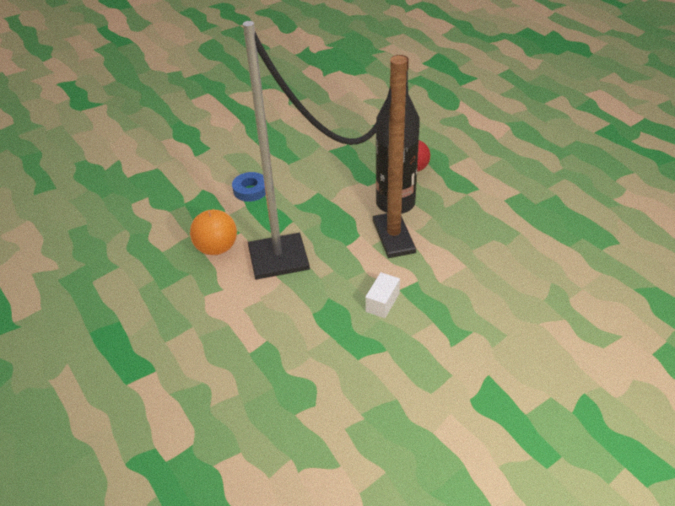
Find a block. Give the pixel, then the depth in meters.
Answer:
[382, 295], 1.152 meters

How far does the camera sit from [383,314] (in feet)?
3.808

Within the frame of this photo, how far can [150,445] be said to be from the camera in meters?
1.011

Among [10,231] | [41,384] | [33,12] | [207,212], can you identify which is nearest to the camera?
[41,384]

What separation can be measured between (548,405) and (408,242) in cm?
37.9

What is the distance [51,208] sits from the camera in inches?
54.91

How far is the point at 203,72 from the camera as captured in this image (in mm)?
1749

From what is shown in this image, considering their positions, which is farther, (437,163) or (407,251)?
(437,163)

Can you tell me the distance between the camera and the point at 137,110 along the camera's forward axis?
5.364 ft

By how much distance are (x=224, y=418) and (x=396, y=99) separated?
1.766 ft

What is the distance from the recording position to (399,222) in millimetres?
1266

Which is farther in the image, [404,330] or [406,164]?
[406,164]

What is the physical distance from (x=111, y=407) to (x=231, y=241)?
35.0cm

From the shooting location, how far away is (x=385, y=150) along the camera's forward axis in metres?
1.255

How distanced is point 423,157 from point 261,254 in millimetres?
383

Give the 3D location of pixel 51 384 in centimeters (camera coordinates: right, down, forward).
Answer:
(-43.6, 20.0, 109.4)

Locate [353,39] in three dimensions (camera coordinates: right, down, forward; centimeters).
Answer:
(4.0, -55.0, 184.3)

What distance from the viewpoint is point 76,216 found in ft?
4.513
